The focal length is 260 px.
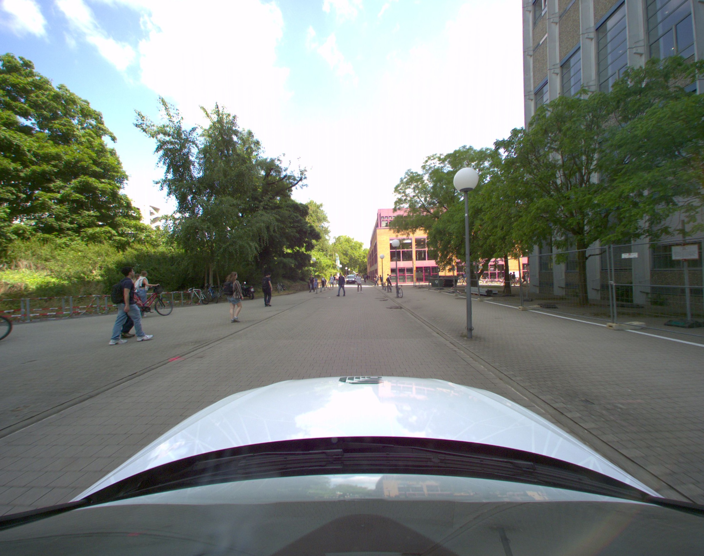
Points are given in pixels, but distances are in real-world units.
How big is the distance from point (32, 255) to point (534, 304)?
24728 millimetres

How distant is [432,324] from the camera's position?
26.2 feet

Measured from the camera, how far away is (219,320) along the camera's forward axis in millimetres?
9609

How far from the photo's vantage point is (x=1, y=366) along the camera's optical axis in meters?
4.75

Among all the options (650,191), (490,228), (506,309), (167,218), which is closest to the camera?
(650,191)

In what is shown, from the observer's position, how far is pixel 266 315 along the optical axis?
35.3 ft

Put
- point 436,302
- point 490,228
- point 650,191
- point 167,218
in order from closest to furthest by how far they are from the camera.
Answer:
point 650,191 < point 490,228 < point 436,302 < point 167,218

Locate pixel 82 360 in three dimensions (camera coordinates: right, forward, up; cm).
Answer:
(-522, 502, -158)

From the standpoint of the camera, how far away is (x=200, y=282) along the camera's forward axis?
57.3 feet

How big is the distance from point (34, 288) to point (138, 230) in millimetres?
13403

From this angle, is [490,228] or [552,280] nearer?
[490,228]

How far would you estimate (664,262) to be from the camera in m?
13.1

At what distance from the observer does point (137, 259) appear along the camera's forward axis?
16.6 metres

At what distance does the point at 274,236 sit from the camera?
22.0 m

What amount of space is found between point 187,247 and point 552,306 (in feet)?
57.5

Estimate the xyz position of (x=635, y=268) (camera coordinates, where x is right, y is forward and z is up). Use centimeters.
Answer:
(1415, 1337, 40)

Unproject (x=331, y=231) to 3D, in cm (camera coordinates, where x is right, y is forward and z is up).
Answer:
(-655, 6727, 1124)

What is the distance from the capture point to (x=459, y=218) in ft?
50.9

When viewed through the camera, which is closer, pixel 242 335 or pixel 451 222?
pixel 242 335

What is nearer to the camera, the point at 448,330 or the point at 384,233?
the point at 448,330

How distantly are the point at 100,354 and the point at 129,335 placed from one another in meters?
0.82

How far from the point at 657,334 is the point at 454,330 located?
4006 millimetres

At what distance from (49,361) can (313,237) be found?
24.8m
